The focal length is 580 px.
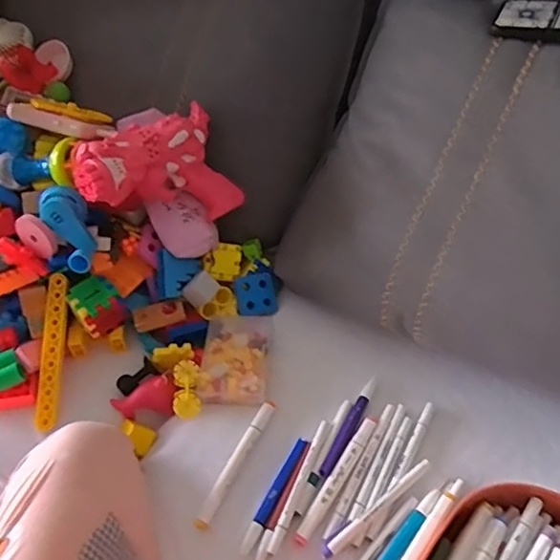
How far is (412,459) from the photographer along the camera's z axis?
60.0 centimetres

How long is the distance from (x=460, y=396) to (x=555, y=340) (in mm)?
126

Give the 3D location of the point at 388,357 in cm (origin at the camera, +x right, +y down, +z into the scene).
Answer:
(12.8, 9.2, 68.3)

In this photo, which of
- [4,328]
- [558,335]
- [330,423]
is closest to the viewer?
[558,335]

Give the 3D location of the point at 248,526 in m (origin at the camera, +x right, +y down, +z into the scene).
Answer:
(-0.030, 0.241, 0.569)

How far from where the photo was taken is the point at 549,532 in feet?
1.610

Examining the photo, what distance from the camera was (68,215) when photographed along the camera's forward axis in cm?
67.4

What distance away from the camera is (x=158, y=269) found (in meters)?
0.702

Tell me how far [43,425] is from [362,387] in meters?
0.358

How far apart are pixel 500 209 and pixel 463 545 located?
0.313 m

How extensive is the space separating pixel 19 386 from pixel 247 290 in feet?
0.935

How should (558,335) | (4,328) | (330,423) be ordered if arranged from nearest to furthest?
(558,335) → (330,423) → (4,328)

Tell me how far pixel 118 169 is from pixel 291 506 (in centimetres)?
39.6

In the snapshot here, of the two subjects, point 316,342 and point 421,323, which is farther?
point 316,342

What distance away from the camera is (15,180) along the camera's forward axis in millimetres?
702

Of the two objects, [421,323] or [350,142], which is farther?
[350,142]

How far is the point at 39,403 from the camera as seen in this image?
0.645m

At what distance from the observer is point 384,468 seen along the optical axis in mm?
596

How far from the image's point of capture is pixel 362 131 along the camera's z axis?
2.288 feet

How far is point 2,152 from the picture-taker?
707 millimetres

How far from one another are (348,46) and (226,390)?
1.548 feet

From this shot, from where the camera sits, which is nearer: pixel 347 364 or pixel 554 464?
pixel 554 464

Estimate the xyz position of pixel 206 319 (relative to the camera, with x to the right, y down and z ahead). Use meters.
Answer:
(-0.090, 0.049, 0.717)
